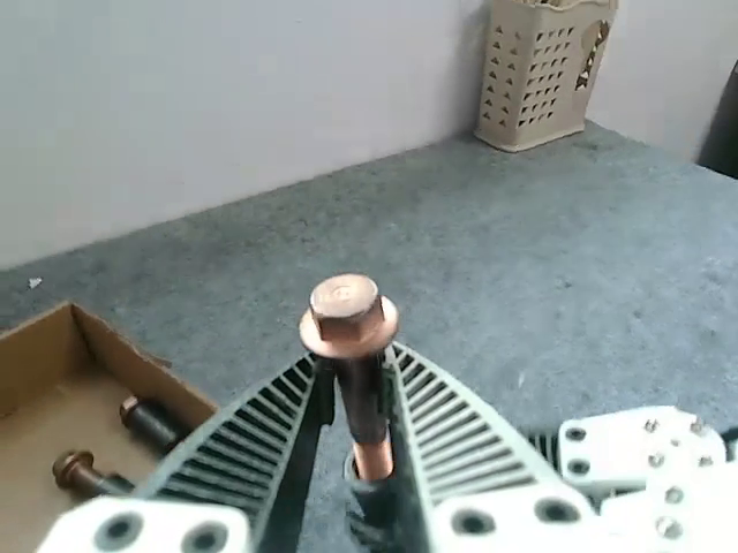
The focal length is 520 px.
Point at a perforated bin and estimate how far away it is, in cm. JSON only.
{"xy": [544, 63], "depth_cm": 56.0}
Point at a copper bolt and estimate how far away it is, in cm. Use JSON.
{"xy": [348, 317], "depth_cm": 11.3}
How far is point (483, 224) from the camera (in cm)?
48.1
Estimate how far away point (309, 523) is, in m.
0.26
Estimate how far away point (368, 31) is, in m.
0.50
